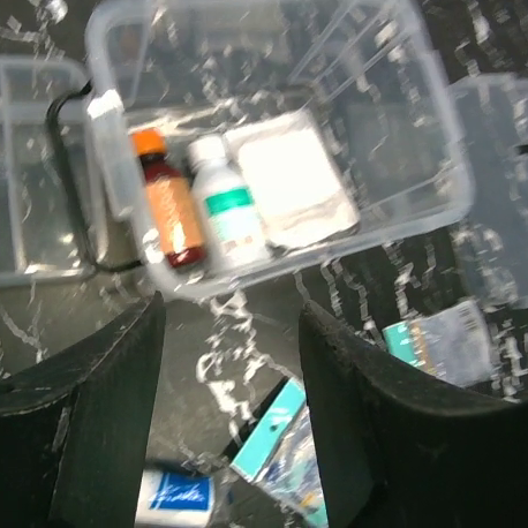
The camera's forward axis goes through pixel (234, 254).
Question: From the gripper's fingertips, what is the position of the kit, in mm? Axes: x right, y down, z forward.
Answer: [125, -129, 176]

